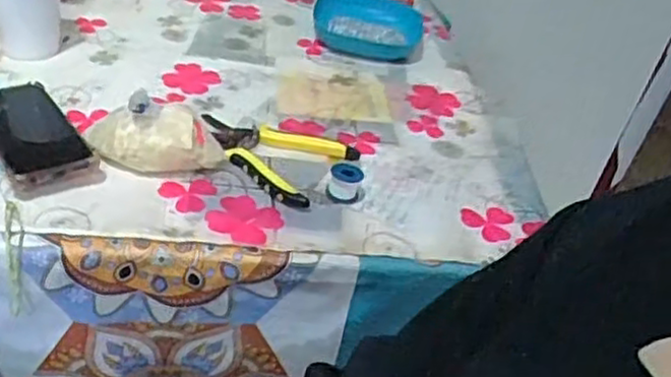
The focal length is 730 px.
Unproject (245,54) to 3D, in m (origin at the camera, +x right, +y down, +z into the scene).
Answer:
(-0.108, -0.159, 0.870)

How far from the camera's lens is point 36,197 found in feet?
1.959

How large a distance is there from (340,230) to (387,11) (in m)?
0.439

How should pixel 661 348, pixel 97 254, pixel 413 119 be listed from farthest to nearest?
pixel 413 119
pixel 97 254
pixel 661 348

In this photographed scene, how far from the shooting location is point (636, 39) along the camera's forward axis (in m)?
1.741

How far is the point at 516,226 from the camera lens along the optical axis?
27.19 inches

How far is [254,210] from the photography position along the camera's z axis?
2.081 feet

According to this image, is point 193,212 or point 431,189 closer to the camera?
point 193,212

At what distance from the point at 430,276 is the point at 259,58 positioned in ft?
1.215

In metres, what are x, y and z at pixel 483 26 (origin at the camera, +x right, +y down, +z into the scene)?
(0.304, -0.337, 1.608)

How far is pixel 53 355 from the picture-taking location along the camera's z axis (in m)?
0.630

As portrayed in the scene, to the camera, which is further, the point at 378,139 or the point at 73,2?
the point at 73,2

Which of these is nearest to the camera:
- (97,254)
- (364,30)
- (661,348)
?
(661,348)

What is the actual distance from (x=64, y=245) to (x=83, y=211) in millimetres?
41

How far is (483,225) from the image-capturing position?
69.0 centimetres

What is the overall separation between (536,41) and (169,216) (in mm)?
1257

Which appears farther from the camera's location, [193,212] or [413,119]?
[413,119]

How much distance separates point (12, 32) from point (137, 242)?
0.348 metres

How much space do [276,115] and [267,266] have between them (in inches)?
8.70

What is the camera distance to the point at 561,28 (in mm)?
1675

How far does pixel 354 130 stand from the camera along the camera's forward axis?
77.6 cm

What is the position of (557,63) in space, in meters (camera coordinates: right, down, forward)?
(0.502, -0.283, 1.773)

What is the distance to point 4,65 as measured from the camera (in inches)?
29.79
